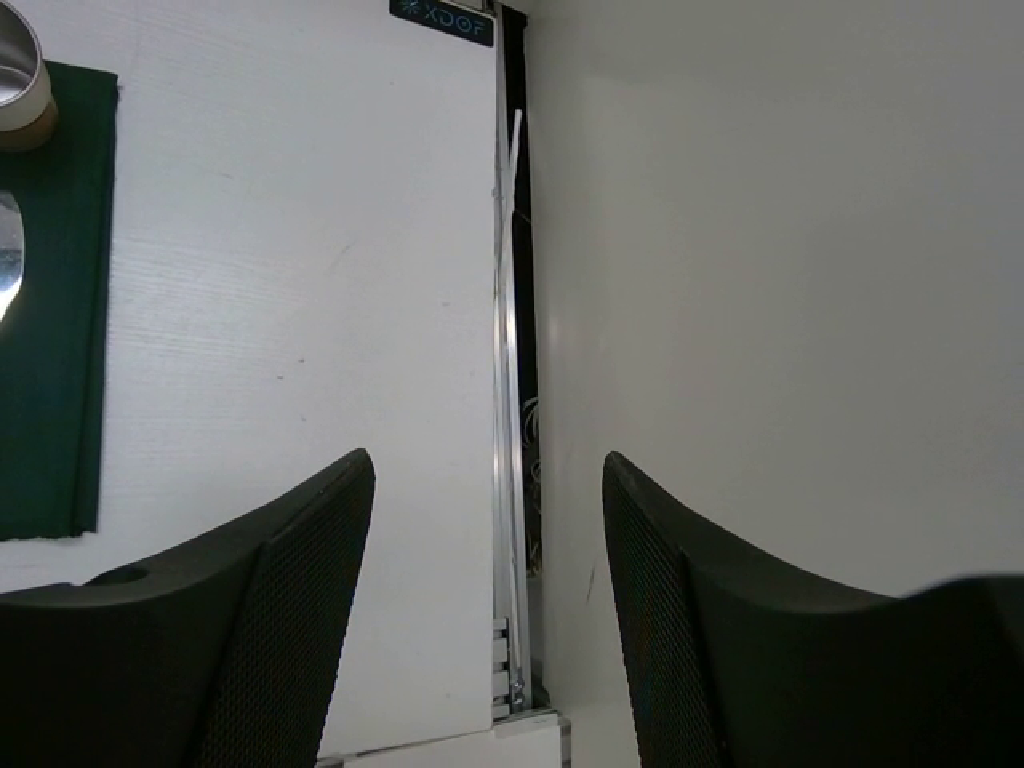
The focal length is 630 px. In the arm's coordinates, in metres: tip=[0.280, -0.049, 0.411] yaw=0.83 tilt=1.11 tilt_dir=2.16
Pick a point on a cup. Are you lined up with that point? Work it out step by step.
Cup: pixel (26, 103)
Spot straight below the gripper: (290, 488)
Error right in the image ≈ -0.187 m
Error up in the image ≈ 0.243 m
Image right, in the arm's axes = (cos(yaw), sin(yaw)) = (cos(0.83), sin(0.83)) = (0.675, 0.738)
Image up, in the arm's axes = (-sin(yaw), cos(yaw)) = (-0.738, 0.675)
Move = error right × image right + error up × image up = -0.187 × (0.675, 0.738) + 0.243 × (-0.738, 0.675) = (-0.306, 0.026) m
Goal = tip + move = (0.280, -0.049) + (-0.306, 0.026) = (-0.026, -0.023) m
Distance to move = √((-0.306)² + 0.026²) = 0.307 m
Lined up (within 0.02 m)? 0.307 ≥ 0.02, so no
